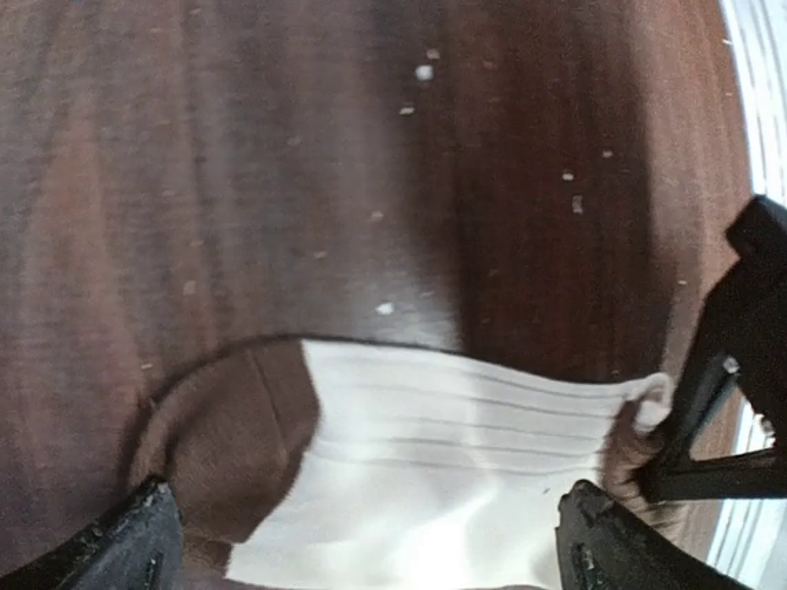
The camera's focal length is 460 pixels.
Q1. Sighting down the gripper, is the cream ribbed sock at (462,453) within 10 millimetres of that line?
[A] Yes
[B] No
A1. [B]

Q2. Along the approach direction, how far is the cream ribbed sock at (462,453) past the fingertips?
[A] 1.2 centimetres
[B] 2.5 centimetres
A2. [B]

